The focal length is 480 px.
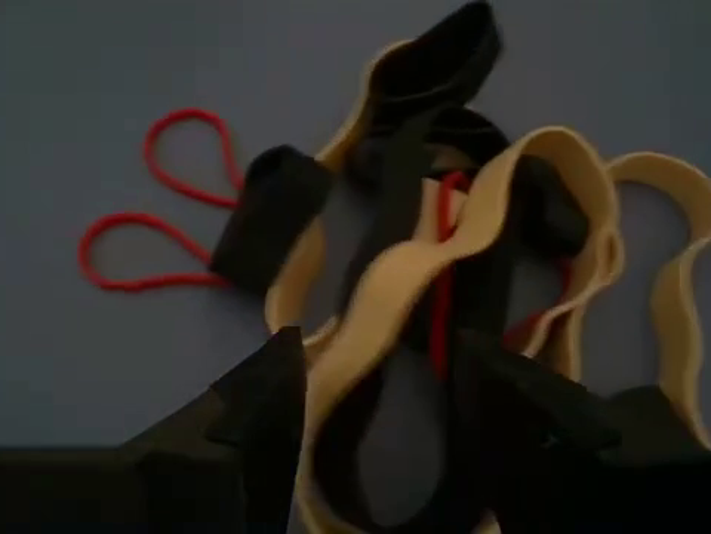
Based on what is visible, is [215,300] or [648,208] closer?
[215,300]

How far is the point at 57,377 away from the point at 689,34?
337 mm

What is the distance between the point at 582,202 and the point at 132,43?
19.8 cm

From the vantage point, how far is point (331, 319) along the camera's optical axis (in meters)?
0.149

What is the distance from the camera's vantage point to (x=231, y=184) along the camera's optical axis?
178 millimetres

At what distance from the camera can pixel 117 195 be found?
0.170m

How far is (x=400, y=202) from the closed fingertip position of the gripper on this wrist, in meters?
0.055

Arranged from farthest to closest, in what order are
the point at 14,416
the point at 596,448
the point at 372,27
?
1. the point at 372,27
2. the point at 14,416
3. the point at 596,448

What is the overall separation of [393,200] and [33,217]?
12.4 cm

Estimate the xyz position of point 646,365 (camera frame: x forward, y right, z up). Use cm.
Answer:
(16.3, 9.8, -3.3)

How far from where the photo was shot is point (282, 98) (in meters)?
0.204

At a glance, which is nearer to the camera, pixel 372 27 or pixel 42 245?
pixel 42 245

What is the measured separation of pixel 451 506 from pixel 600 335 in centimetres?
8.2

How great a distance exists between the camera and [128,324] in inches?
5.80

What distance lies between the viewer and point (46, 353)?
0.140 meters

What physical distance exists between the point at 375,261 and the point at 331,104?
0.355 feet

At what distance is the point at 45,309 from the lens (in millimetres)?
146

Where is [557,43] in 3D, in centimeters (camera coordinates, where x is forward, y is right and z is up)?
(24.6, 10.3, 11.4)

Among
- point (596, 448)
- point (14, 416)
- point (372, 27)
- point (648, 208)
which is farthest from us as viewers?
point (372, 27)

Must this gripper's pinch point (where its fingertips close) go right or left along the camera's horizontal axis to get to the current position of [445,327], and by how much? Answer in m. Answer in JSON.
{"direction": "right", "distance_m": 0.018}

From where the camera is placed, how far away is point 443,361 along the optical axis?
13.5 centimetres

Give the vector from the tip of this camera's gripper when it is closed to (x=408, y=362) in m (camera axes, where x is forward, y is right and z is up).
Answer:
(0.043, 0.010, -0.010)

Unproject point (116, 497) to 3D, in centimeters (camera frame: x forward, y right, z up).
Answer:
(3.5, -1.8, -1.7)

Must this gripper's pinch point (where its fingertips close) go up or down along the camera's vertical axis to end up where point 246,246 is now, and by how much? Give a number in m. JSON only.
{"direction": "up", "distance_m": 0.026}

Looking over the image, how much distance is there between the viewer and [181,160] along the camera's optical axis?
181mm

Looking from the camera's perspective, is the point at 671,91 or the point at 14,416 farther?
the point at 671,91

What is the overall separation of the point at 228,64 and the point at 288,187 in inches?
3.88
